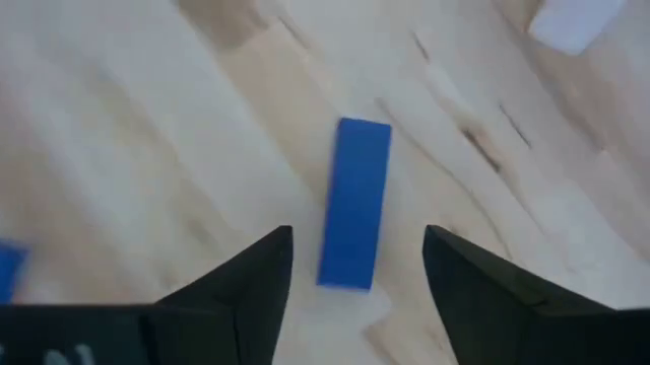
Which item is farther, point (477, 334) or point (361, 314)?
point (361, 314)

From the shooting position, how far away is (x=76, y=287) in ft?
0.523

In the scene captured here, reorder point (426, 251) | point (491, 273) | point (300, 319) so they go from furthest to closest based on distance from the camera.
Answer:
point (300, 319)
point (426, 251)
point (491, 273)

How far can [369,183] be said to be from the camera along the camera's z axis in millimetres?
149

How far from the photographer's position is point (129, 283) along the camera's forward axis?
160mm

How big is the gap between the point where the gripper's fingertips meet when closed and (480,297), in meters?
0.044

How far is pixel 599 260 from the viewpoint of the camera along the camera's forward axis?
160mm

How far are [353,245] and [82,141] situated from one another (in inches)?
5.68

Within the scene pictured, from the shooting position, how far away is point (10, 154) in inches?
6.38

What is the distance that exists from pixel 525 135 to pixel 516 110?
0.044ft

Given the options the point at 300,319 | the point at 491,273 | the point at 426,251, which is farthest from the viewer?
the point at 300,319

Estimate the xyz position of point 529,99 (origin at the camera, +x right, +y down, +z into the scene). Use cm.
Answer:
(10.1, -4.3, 16.3)

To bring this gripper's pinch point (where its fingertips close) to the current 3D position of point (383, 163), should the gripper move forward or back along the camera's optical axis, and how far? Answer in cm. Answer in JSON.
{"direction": "forward", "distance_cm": 4.0}

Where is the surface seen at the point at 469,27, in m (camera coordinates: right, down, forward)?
(0.071, -0.080, 0.165)

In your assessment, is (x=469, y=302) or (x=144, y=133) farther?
(x=144, y=133)

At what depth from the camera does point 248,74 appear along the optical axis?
164 millimetres

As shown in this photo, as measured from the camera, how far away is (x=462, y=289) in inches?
3.14

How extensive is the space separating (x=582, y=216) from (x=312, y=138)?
0.458 ft

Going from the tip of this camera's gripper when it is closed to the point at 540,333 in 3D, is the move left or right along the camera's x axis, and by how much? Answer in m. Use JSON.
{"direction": "right", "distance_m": 0.025}

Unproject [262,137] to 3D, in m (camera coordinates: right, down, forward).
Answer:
(-0.033, -0.023, 0.163)

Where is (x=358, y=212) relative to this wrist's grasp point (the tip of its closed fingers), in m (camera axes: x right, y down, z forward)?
(0.003, -0.006, 0.039)

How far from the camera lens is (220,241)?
16.0cm

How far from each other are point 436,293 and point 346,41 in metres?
0.127

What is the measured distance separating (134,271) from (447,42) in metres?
0.193

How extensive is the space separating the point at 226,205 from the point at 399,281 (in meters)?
0.093

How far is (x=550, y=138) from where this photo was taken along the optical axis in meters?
0.163

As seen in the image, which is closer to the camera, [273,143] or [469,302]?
[469,302]
